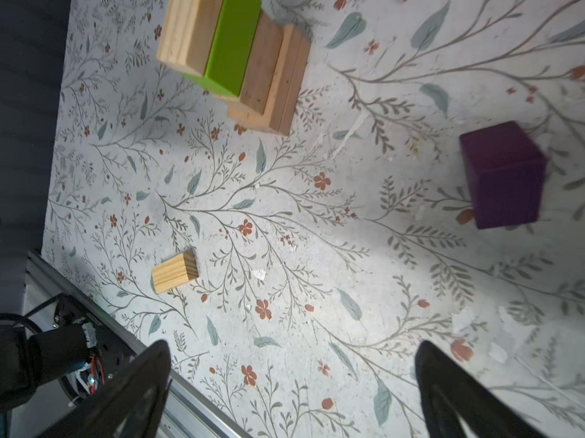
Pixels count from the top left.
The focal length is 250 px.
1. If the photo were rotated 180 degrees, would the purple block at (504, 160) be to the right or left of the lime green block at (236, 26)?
Left
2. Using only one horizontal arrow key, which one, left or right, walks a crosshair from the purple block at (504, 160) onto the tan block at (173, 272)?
Left
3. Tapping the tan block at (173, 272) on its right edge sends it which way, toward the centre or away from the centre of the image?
Away from the centre
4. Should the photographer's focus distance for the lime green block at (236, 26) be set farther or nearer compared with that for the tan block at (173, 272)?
Nearer
